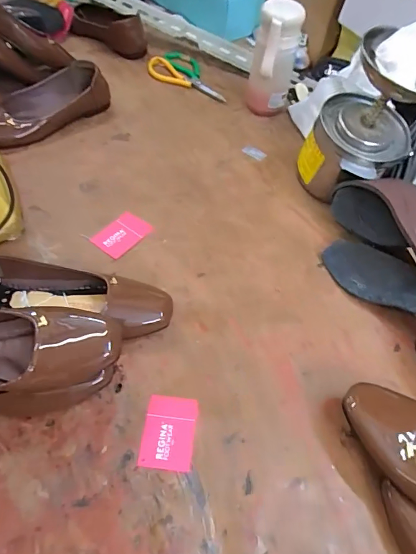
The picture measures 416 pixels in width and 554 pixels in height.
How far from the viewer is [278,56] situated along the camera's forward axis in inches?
26.70

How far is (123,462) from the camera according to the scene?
0.415 metres

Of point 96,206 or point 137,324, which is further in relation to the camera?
point 96,206

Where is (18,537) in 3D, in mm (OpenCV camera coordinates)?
(-172, 237, 375)

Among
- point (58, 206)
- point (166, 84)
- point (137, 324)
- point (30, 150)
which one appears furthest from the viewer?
point (166, 84)

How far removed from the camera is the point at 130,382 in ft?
1.522

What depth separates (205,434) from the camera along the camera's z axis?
1.435 ft

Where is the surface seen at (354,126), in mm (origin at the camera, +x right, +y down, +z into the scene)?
(208, -214, 587)

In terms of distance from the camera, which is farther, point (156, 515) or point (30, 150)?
point (30, 150)

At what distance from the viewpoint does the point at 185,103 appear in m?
0.794

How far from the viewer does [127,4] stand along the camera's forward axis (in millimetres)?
880

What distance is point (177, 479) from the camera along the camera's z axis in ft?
1.345

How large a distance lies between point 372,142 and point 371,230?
126 millimetres

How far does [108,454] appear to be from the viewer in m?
0.419

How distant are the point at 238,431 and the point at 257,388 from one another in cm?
5.3

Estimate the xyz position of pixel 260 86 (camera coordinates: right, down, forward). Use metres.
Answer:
(0.092, -0.333, 0.718)

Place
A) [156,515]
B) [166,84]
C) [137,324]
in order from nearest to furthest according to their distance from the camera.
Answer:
[156,515]
[137,324]
[166,84]

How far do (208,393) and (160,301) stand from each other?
0.121m

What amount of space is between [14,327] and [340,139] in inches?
19.75

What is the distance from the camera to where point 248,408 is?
0.457m

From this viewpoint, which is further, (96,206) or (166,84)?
(166,84)

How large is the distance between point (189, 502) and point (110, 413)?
0.393 feet

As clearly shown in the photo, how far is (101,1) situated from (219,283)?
2.479ft
